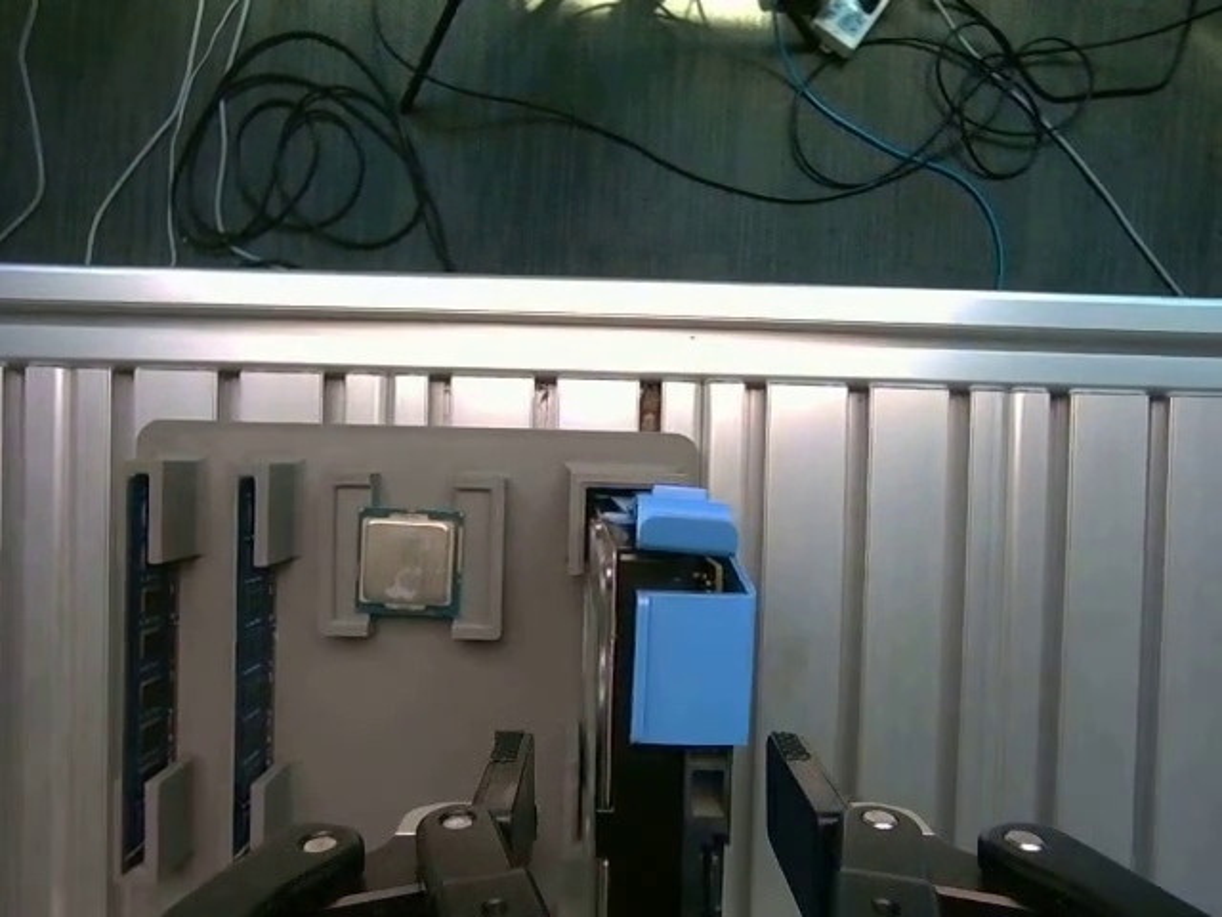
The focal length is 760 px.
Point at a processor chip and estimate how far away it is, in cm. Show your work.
Location: (409, 574)
Edge pixels: (408, 613), (411, 510)
Apparent span = sqrt((411 - 408)**2 + (613 - 510)**2) = 103 px
True span ~ 3.7 cm
Distance = focal length * true span / apparent span = 760 * 3.7 / 103 = 27.3 cm
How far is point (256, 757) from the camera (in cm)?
26.4
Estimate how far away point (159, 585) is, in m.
0.263
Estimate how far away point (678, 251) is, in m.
1.124
